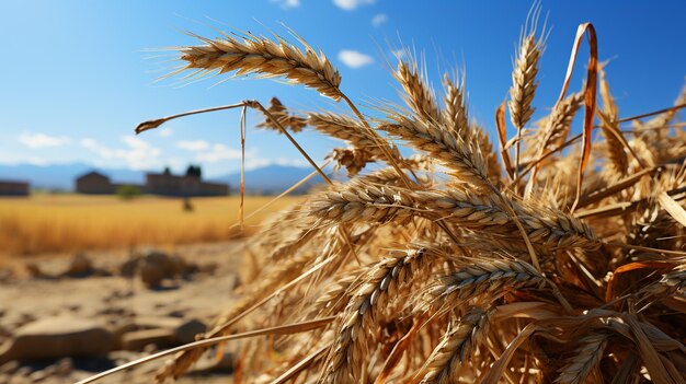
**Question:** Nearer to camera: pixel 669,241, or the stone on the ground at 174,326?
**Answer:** Pixel 669,241.

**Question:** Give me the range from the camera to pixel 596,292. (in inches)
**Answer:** 17.8 in.

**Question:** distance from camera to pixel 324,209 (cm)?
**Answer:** 37.5 cm.

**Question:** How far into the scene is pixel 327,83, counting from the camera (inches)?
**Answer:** 16.9 in.

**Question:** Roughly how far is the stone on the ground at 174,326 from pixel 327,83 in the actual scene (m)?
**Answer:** 0.980 m.

